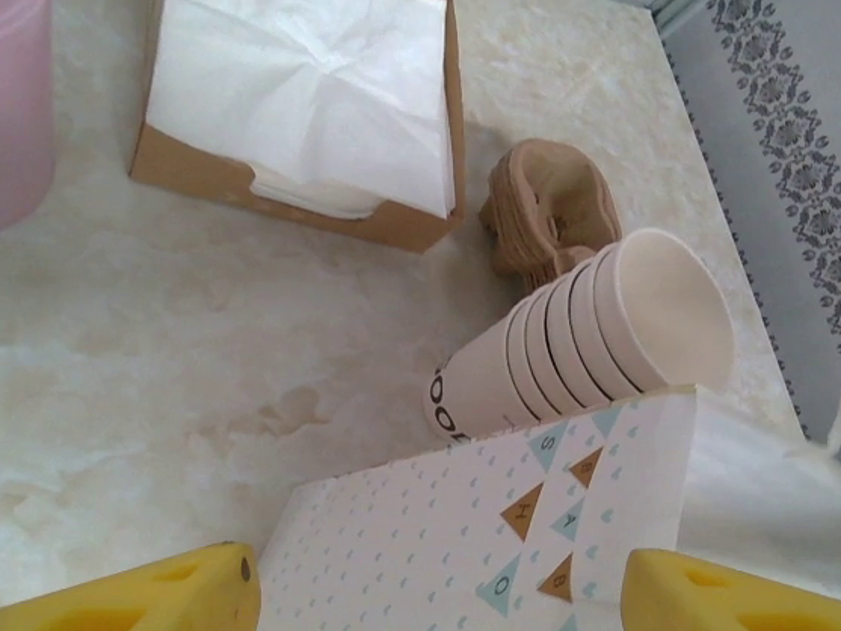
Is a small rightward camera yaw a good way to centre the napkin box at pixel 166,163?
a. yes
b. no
b. no
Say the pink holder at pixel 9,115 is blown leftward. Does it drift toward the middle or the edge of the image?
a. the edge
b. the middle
a. the edge
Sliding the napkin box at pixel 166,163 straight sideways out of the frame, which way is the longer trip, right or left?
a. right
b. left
a. right
